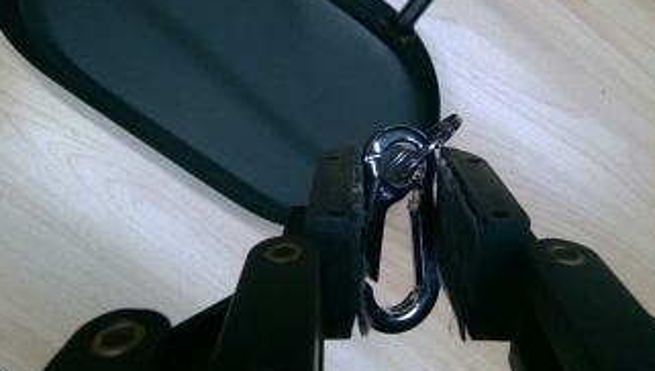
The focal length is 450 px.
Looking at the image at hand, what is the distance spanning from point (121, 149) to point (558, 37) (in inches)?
12.15

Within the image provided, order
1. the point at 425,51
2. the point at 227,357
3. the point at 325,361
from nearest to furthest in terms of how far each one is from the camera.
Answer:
the point at 227,357
the point at 425,51
the point at 325,361

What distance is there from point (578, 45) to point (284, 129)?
216 mm

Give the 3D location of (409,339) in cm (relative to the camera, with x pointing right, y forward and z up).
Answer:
(5.7, 30.8, -10.7)

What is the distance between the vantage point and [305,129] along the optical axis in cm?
29.8

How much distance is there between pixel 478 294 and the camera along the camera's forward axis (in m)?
0.077

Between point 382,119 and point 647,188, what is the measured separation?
0.662ft

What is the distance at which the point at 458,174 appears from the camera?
0.089 metres

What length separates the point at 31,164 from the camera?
0.984ft

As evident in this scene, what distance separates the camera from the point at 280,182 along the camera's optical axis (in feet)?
0.985

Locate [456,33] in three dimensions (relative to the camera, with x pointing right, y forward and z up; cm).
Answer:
(8.9, 29.8, 10.6)

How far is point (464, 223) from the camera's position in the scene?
80mm

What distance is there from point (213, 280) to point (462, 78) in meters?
0.218

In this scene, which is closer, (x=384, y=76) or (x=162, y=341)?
(x=162, y=341)

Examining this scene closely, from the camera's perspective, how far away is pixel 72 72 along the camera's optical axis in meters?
0.296

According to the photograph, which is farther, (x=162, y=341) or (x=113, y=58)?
(x=113, y=58)

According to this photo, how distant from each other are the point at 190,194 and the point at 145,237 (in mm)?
40

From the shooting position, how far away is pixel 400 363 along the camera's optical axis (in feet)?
1.013

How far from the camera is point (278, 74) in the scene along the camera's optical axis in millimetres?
296

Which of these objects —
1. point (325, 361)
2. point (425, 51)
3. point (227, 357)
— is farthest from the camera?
point (325, 361)

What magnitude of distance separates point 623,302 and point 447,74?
0.858 ft

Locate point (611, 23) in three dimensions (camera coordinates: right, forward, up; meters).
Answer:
(0.204, 0.298, 0.117)

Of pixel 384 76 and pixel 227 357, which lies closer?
pixel 227 357
